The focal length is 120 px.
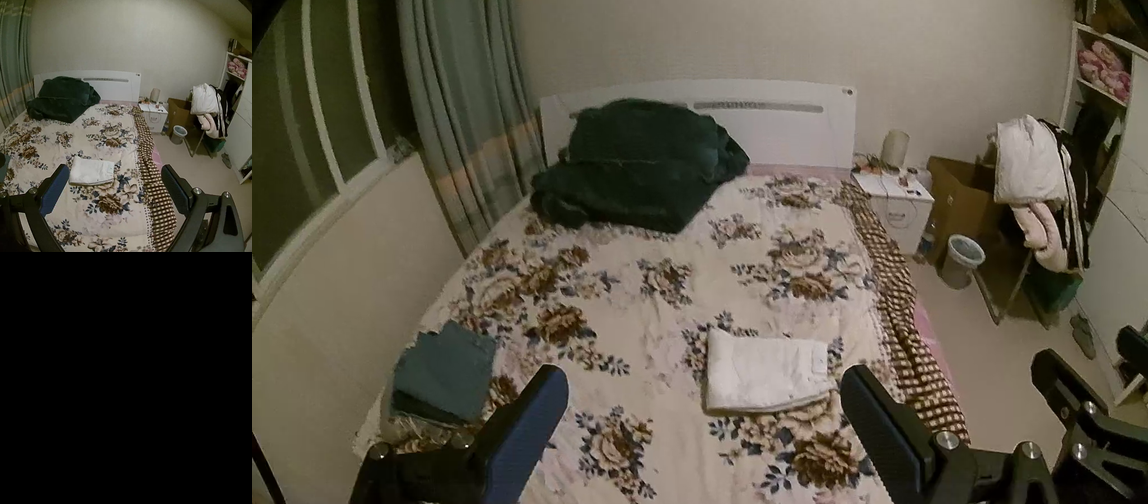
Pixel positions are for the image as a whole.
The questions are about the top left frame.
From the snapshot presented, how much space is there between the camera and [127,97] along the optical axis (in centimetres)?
226.0

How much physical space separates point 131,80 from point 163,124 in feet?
3.455

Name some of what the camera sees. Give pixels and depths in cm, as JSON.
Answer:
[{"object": "checked cloth", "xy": [152, 175], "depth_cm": 96.2}, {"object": "nightstand", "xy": [153, 114], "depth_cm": 214.7}]

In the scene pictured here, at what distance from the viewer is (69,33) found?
4.868 feet

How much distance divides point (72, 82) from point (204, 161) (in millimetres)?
2845

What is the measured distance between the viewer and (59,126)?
4.446ft

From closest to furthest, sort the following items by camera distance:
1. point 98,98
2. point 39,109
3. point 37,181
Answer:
point 37,181 < point 39,109 < point 98,98

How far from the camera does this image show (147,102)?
2341 millimetres

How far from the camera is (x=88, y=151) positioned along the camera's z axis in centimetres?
110.6

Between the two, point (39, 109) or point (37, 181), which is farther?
point (39, 109)

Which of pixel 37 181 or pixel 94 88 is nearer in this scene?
pixel 37 181

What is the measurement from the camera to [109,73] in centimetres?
202.5

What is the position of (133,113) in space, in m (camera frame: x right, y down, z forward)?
(0.127, -0.202, 1.882)

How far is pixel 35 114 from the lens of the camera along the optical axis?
1339 millimetres

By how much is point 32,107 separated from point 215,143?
3.317m

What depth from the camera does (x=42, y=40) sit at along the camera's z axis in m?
1.413

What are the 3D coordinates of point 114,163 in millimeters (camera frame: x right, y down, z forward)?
(-99, 318, 995)

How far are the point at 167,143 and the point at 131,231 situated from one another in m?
1.885
